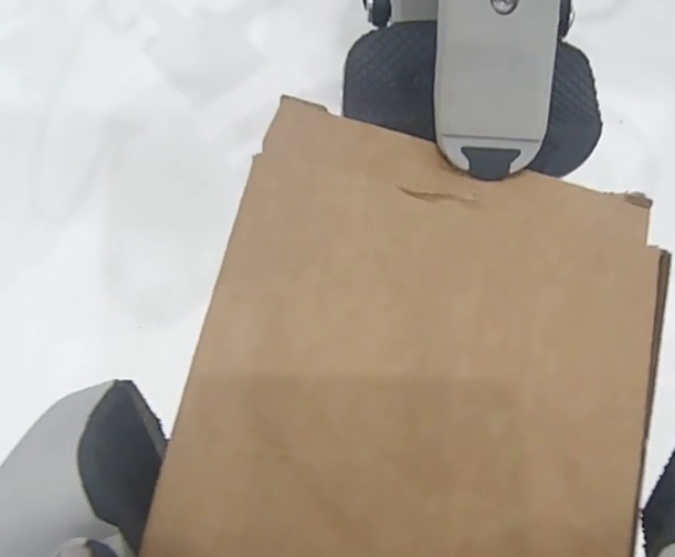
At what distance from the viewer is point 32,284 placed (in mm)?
194

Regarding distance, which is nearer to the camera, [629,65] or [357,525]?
[357,525]

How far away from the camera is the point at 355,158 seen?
0.108m

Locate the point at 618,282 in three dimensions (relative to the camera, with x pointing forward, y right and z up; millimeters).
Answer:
(98, 54, 0)

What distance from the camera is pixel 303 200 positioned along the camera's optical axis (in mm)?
106

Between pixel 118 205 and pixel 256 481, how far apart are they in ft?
0.491

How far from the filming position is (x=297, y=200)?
10.6cm

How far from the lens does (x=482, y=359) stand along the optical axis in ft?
0.297

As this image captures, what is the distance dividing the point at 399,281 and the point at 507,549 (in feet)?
0.165

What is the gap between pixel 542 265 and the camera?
99 mm

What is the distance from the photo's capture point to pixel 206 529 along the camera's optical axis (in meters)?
0.081

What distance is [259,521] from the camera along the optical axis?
8.1 cm

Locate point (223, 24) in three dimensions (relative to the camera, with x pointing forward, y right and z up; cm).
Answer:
(24.1, -4.4, 9.9)

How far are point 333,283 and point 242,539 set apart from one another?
0.047m

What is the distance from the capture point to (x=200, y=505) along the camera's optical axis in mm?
83

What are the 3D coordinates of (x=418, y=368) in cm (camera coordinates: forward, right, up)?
(9.0, 1.4, -1.5)

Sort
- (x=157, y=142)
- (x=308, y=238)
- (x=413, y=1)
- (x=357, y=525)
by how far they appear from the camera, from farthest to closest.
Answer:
(x=157, y=142), (x=413, y=1), (x=308, y=238), (x=357, y=525)

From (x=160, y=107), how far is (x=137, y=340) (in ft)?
0.304

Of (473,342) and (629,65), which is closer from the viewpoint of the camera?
(473,342)

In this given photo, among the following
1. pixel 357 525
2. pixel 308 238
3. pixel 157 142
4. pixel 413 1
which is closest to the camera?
pixel 357 525

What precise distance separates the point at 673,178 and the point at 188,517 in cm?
21.5

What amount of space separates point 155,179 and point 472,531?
17.5cm

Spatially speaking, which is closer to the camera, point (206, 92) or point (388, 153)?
point (388, 153)
